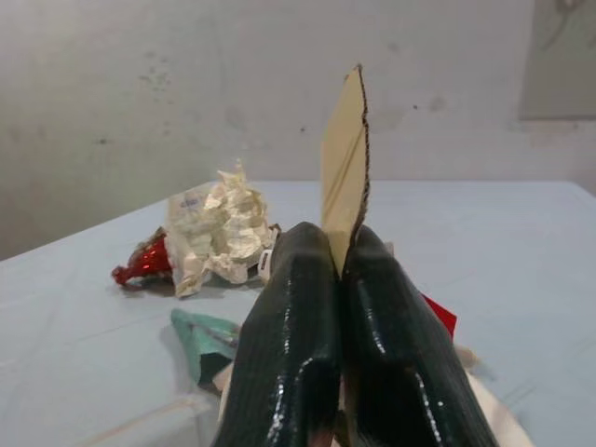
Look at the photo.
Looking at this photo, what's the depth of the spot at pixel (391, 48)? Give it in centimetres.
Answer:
The estimated depth of the spot at pixel (391, 48) from the camera is 81.7 centimeters.
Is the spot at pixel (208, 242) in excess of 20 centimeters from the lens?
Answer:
Yep.
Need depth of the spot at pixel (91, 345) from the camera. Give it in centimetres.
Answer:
The distance between the lens and the spot at pixel (91, 345) is 29.7 centimeters.
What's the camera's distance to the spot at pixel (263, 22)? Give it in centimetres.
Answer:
The distance between the lens and the spot at pixel (263, 22) is 82.9 centimeters.
